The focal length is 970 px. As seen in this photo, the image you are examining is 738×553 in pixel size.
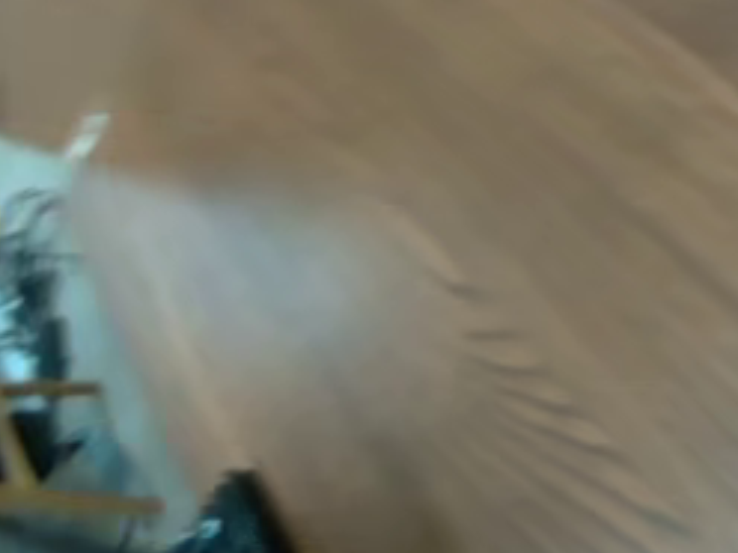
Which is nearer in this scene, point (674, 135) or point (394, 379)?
point (674, 135)

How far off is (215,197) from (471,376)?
29.5 centimetres

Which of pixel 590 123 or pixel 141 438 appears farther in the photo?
pixel 141 438

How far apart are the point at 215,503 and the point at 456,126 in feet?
0.95

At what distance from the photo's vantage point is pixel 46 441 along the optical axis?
95.90 inches

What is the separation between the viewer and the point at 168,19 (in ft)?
2.76

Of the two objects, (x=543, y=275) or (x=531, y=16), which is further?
(x=531, y=16)

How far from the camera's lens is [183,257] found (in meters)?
0.75

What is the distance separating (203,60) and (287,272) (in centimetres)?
22.5

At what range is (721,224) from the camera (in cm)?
43.5

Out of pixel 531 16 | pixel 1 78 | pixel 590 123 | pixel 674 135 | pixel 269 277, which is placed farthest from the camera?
pixel 1 78

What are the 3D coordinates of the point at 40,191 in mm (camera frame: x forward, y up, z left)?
(3070, 259, 1025)

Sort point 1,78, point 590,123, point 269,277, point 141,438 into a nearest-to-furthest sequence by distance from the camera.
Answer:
point 590,123
point 269,277
point 1,78
point 141,438

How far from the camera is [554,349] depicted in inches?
19.17

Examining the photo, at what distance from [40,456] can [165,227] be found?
1771mm

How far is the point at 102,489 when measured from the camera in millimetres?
2464

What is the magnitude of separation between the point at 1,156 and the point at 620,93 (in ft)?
10.40

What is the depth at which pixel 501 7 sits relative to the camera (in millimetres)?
563

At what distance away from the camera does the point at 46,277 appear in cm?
293.8

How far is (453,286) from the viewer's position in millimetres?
545

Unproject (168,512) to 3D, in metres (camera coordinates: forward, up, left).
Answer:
(2.236, -0.555, 0.469)

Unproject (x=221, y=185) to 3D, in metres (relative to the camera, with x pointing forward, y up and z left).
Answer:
(0.731, 0.066, 0.109)

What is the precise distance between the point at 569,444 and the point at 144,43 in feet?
1.85
